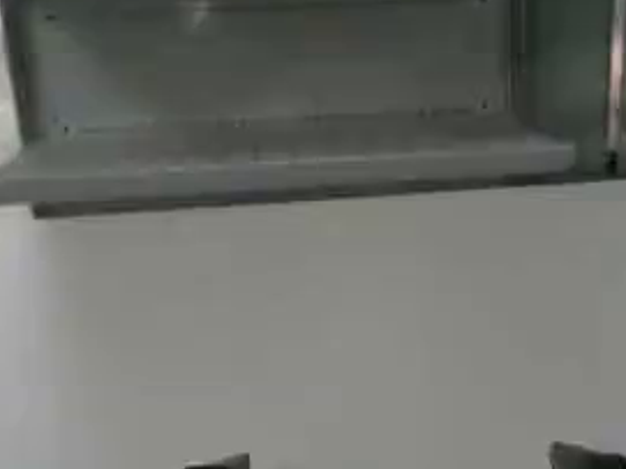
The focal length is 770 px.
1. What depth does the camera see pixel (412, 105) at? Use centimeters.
148.9 cm
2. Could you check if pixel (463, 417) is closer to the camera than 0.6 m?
yes
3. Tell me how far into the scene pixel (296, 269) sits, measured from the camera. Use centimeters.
45.1 cm
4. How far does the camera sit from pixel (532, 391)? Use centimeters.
28.3 cm
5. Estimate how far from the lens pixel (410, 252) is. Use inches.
18.4 in
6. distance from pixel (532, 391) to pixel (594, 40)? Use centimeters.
89.2 cm
